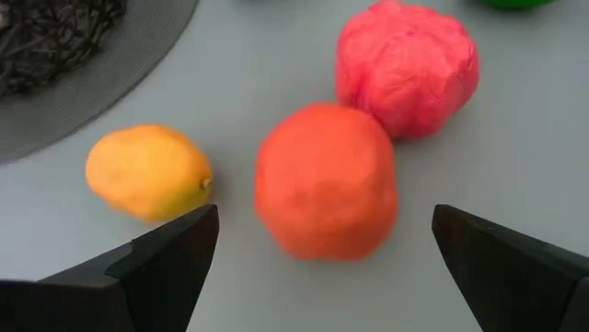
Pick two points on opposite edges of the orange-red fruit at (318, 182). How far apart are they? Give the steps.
Real span ≈ 6.2 cm
Opposite edges: (256, 182), (394, 182)
Span in pixels = 394 − 256 = 138 px
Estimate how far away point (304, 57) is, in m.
0.233
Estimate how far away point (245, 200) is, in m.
0.192
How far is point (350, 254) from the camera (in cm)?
13.7
